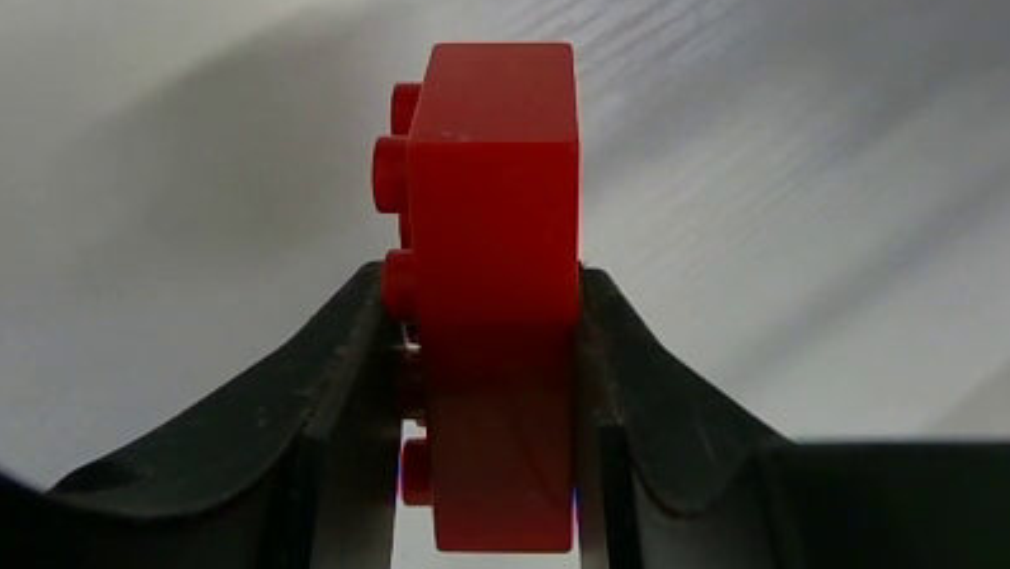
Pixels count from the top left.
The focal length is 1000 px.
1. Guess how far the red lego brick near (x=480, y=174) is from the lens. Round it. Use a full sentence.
The z-distance from the camera to the red lego brick near (x=480, y=174) is 11 cm.
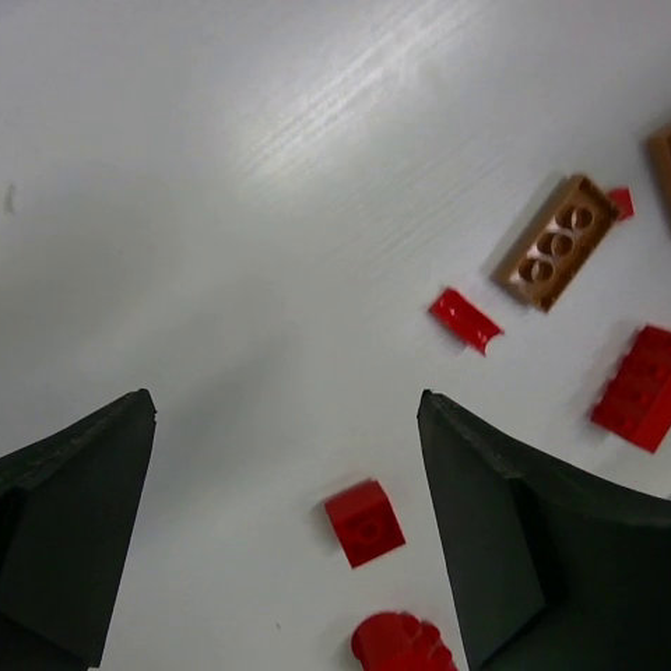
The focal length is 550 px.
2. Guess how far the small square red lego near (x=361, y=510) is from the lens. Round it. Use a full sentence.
The z-distance from the camera to the small square red lego near (x=361, y=510) is 27 cm.
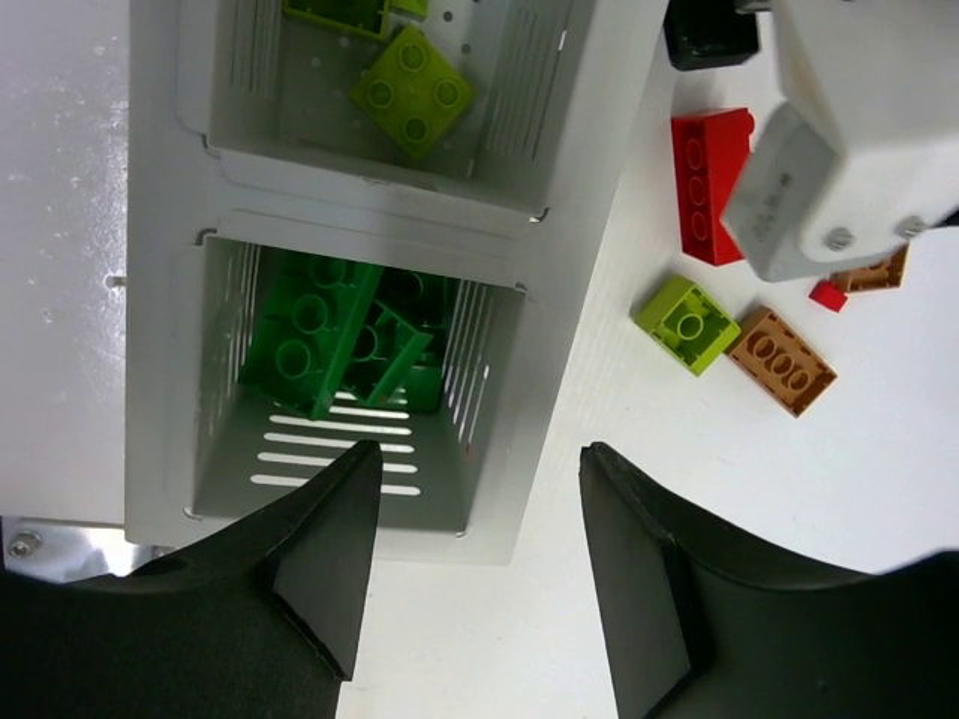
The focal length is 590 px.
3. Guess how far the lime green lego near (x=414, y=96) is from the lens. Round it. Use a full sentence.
The z-distance from the camera to the lime green lego near (x=414, y=96) is 20 cm.
